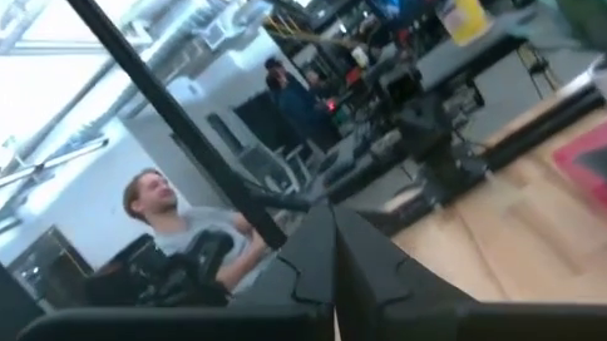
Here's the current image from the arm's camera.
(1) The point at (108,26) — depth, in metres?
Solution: It's about 0.779 m away.
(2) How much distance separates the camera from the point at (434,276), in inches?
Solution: I'd estimate 2.7 in.
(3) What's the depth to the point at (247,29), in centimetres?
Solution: Estimated at 493.7 cm.
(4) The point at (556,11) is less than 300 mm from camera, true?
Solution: No.
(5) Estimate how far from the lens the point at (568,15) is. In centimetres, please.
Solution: 58.1 cm or so.
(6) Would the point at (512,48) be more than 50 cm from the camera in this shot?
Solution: Yes.
